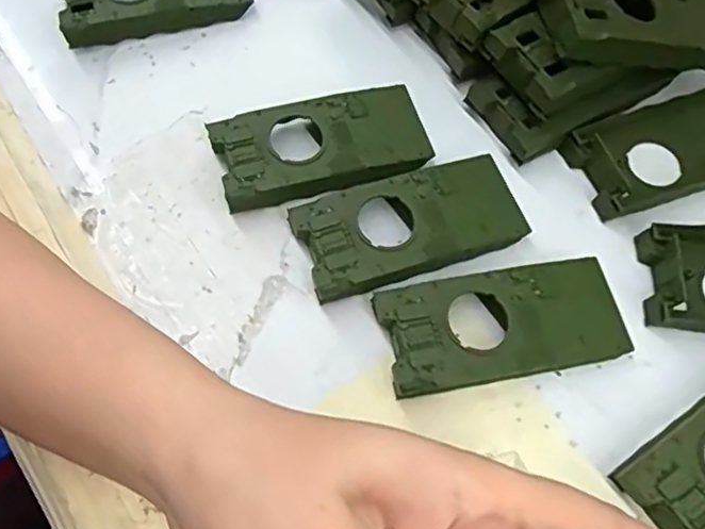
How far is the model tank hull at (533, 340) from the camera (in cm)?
27.6
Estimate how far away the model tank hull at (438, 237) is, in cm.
29.8
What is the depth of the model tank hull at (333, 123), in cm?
31.5
